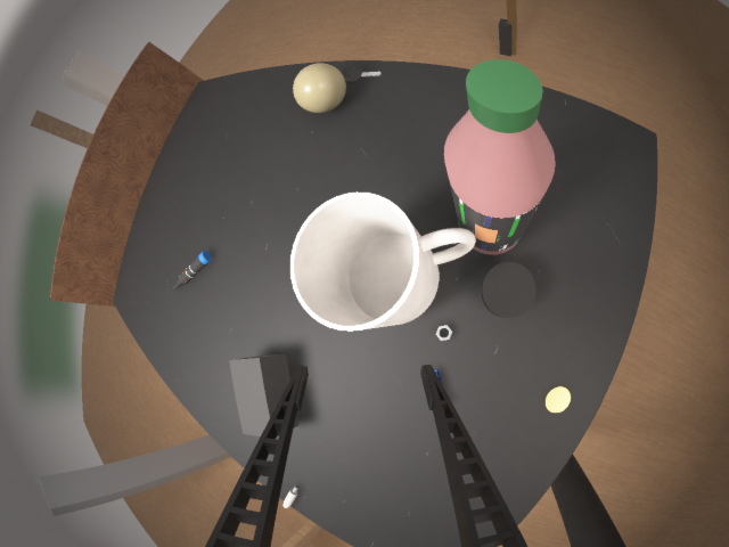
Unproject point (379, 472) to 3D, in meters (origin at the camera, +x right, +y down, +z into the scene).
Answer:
(0.016, 0.207, 0.249)

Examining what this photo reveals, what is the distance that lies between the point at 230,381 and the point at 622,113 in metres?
1.801

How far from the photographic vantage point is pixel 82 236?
0.415m

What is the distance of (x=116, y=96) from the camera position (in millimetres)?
362

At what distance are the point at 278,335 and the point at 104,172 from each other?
0.564 meters

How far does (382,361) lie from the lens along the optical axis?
0.266 m

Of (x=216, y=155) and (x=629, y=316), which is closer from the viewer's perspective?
(x=629, y=316)

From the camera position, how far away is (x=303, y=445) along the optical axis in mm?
285

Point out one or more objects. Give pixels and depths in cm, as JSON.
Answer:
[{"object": "block", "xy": [259, 389], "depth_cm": 26.1}, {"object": "plug", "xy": [291, 497], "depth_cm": 27.0}, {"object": "ball", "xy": [319, 88], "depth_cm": 27.8}, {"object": "bottle", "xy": [499, 155], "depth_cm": 10.6}, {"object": "coin", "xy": [557, 399], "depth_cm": 19.8}, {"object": "mug", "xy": [368, 263], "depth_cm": 28.0}]

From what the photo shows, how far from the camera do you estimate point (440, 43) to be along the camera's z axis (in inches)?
49.31

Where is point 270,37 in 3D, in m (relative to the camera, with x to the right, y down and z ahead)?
(-0.857, -2.156, 1.888)

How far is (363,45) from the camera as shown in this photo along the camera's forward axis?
1451mm

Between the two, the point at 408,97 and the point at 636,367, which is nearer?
the point at 408,97

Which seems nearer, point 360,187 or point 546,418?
point 546,418

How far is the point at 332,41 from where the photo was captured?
1566 millimetres

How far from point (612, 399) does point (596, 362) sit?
106.6 centimetres

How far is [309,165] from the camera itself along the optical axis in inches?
13.02

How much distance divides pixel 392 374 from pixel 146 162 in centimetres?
69.1
